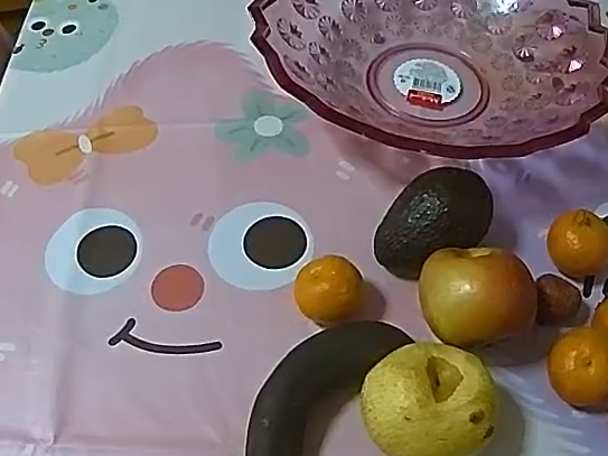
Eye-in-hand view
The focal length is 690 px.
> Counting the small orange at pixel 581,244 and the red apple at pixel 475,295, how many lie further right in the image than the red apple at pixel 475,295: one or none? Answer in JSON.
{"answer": "one"}
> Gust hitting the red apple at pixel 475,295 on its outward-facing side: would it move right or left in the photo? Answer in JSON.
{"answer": "left"}
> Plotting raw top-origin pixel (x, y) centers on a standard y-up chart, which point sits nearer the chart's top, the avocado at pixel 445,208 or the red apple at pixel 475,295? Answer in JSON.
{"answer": "the red apple"}
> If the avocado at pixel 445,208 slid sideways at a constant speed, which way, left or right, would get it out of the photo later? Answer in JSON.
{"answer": "left"}
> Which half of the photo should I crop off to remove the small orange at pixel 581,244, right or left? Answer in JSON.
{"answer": "right"}
